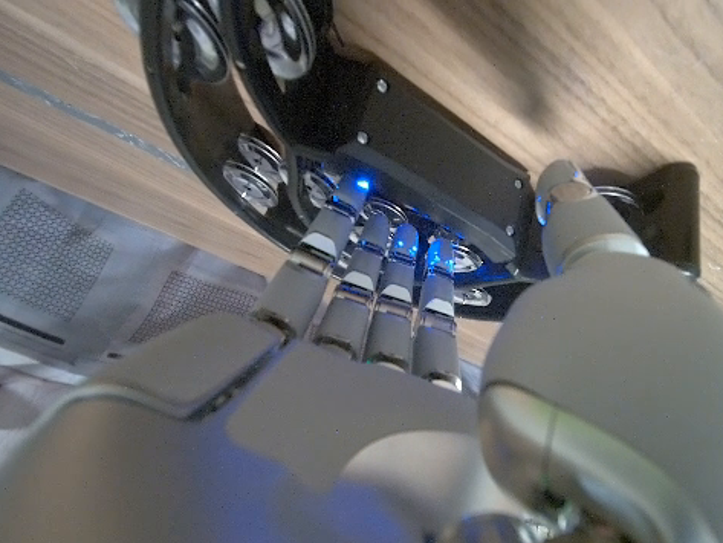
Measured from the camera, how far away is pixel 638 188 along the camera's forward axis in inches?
5.40

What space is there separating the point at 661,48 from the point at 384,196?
0.105m

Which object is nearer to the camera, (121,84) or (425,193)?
(425,193)

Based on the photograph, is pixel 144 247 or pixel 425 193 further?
pixel 144 247

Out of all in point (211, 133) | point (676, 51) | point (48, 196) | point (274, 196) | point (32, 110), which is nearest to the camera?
point (676, 51)

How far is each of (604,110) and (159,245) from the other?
22.11 inches

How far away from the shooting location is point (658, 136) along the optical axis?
11.9 cm

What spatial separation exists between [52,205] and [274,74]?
1.692ft

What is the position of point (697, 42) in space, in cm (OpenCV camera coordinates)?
(10.3, -6.5, 9.0)

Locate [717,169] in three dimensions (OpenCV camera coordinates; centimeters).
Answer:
(14.7, -4.0, 11.9)

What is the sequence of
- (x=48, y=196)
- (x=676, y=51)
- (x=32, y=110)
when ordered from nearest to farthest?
(x=676, y=51)
(x=32, y=110)
(x=48, y=196)

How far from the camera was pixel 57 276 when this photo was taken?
496mm

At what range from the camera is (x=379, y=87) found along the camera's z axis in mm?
138

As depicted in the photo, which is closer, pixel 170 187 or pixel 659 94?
pixel 659 94

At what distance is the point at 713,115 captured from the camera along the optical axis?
104mm

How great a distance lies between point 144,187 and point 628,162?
41.3 cm

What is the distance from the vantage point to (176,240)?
1.794 feet

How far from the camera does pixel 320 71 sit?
5.55 inches

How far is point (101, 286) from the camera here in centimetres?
50.7

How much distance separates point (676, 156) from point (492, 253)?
8.3cm

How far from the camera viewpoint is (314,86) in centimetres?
14.1

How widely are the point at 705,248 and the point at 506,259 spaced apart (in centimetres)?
11.9

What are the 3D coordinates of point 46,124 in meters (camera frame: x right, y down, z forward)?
(-0.251, -0.110, 0.330)
